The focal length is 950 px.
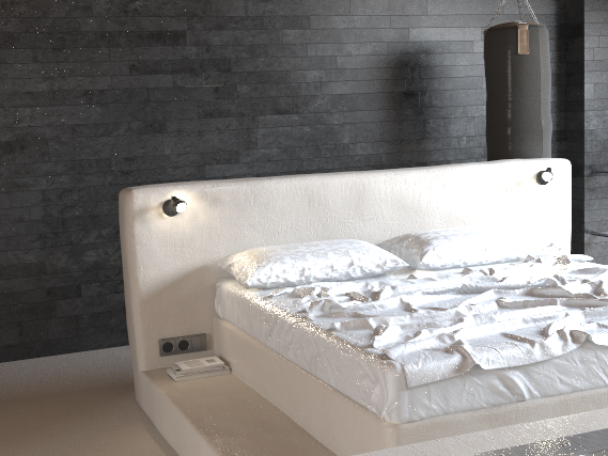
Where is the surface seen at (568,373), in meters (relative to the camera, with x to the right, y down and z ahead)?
(0.91, 0.50, 3.24)

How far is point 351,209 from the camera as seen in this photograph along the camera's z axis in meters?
5.04

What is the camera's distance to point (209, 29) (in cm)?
617

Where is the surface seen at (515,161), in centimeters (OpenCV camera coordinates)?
(120, -37, 543)

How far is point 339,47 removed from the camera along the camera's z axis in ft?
21.5

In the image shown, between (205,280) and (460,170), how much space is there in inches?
61.4

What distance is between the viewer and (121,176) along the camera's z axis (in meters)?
6.02

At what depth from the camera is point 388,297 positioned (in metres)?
4.10

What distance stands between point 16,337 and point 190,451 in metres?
2.43

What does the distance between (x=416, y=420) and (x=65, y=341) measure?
3.48 metres

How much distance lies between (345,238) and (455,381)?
2.04 m

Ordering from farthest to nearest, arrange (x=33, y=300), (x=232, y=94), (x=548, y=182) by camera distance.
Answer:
(x=232, y=94)
(x=33, y=300)
(x=548, y=182)

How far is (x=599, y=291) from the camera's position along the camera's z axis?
13.0 ft

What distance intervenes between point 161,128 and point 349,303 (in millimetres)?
2689

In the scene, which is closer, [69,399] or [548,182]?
[69,399]

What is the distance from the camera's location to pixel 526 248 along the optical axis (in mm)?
4906

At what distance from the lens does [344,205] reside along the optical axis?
16.5ft

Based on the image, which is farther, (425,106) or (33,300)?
(425,106)

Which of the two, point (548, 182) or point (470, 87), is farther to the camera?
point (470, 87)

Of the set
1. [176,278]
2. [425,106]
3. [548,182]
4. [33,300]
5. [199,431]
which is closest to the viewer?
[199,431]

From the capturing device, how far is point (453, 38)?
6.89 meters

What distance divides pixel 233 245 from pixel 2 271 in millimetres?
1783

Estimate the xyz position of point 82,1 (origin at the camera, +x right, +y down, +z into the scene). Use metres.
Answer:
(-1.35, -1.38, 5.84)
